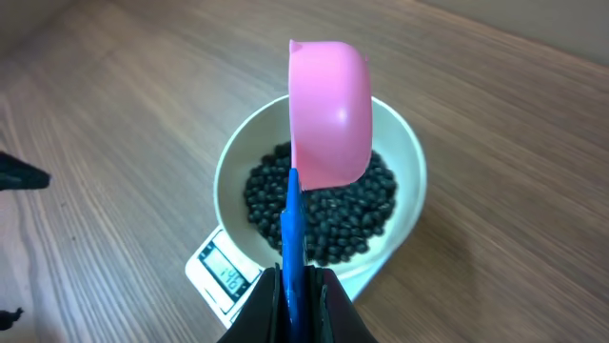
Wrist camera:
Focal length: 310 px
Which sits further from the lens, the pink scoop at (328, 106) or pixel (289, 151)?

Pixel (289, 151) is farther.

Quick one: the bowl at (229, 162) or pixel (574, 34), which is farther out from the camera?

The farther one is pixel (574, 34).

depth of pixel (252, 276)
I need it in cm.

The camera is 30.0 cm from pixel (252, 276).

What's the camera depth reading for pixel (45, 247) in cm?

I'd say 40.1 cm.

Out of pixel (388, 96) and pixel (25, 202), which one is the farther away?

Pixel (25, 202), I'd say.

